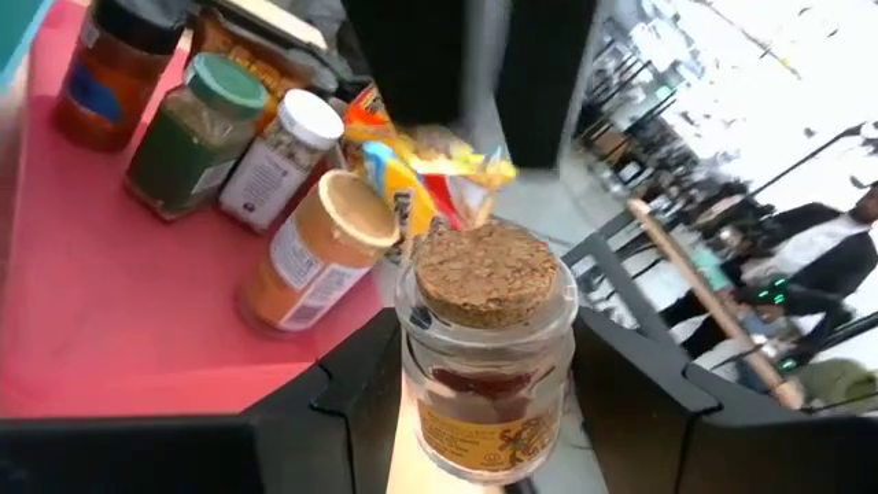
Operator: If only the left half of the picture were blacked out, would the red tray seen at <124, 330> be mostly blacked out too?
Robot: yes
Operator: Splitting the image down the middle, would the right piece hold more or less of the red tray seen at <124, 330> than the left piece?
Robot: less
